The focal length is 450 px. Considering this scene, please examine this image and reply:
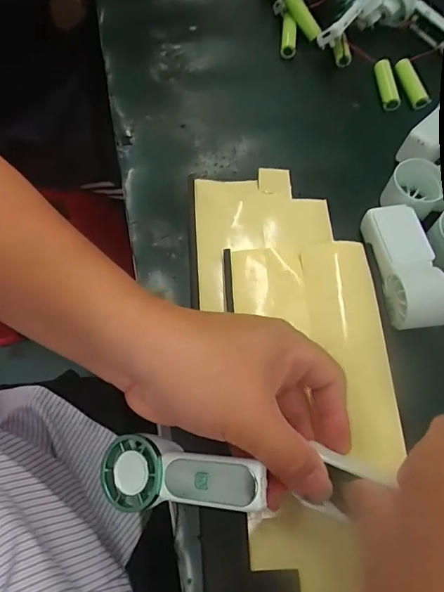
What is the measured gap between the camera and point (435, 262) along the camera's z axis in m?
0.303

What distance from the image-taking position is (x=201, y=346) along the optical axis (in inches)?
8.16

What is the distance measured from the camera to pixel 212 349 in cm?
20.6

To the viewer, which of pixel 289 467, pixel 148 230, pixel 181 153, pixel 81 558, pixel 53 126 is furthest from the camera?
pixel 53 126

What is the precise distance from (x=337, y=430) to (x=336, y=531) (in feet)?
0.181

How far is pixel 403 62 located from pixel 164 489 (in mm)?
416

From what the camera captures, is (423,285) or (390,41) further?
(390,41)

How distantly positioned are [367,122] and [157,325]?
297mm

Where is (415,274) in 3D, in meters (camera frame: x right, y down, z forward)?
(0.129, -0.014, 0.297)

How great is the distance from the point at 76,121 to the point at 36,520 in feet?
1.996

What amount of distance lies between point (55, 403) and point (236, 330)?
0.827 feet

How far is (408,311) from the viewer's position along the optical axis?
286 millimetres

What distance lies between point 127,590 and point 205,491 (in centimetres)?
14.2

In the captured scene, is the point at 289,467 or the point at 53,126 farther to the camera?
the point at 53,126

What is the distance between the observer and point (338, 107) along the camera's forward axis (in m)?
0.402

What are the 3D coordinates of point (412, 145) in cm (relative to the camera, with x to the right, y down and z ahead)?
(15.0, -11.8, 35.1)

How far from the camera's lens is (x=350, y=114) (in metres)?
0.400

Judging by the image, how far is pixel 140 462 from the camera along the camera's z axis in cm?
24.0

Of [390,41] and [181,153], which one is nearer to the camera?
[181,153]

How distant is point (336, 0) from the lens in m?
0.453

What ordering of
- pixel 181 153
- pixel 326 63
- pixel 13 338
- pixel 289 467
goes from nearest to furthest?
1. pixel 289 467
2. pixel 181 153
3. pixel 326 63
4. pixel 13 338

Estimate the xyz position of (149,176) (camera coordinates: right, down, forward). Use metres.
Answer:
(-0.058, -0.095, 0.357)

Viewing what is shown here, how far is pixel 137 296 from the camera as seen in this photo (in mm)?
221
